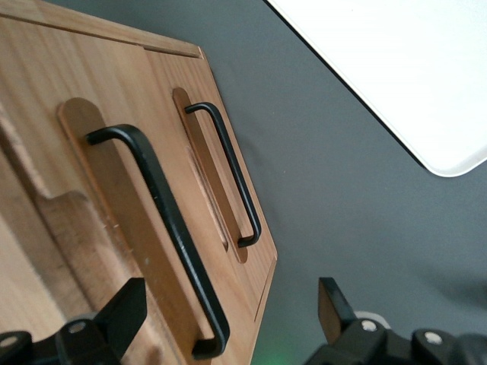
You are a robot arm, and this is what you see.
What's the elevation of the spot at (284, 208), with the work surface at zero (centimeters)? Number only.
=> 0.0
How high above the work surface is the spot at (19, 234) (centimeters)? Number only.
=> 33.5
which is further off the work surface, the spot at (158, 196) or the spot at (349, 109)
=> spot at (158, 196)
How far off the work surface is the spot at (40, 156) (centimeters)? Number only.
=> 31.2
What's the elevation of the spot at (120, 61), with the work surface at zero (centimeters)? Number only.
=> 21.0
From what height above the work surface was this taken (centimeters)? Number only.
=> 42.0
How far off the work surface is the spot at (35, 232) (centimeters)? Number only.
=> 32.8
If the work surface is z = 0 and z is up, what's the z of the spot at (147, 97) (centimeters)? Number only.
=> 19.3
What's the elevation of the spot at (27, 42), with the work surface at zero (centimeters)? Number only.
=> 28.5
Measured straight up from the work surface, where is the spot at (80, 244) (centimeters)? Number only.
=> 30.9
